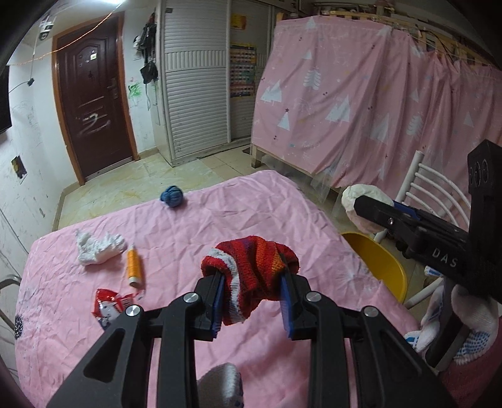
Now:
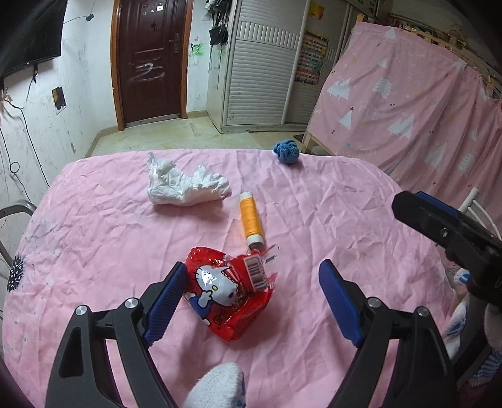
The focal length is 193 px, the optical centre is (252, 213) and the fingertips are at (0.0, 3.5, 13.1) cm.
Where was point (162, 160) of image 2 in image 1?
[83, 233]
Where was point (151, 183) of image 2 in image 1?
[79, 252]
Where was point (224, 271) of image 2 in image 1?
[114, 305]
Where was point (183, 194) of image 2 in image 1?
[95, 256]
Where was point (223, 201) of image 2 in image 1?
[122, 255]
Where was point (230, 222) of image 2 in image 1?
[125, 269]
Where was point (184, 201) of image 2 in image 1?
[97, 260]
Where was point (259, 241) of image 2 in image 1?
[133, 281]
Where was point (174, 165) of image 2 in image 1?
[91, 235]
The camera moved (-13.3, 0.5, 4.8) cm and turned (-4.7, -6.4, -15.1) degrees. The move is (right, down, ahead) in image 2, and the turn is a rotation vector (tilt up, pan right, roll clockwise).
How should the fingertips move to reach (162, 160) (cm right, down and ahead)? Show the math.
Match in image 1: (83, 233)
Lens distortion: too large to triangulate
Estimated depth ≈ 18.2 cm
Right of the camera ≈ -9.5 cm
Down from the camera ≈ -5.7 cm
Offset = (right, down, depth) − fingertips = (-9.5, -5.7, 18.2) − (0.0, 3.5, 13.1) = (-9.5, -9.2, 5.1) cm
Between the fingers? no
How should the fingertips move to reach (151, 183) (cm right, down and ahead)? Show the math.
Match in image 1: (79, 252)
Lens distortion: too large to triangulate
Estimated depth ≈ 17.1 cm
Right of the camera ≈ -10.0 cm
Down from the camera ≈ -3.0 cm
Offset = (right, down, depth) − fingertips = (-10.0, -3.0, 17.1) − (0.0, 3.5, 13.1) = (-10.0, -6.5, 4.0) cm
Between the fingers? no
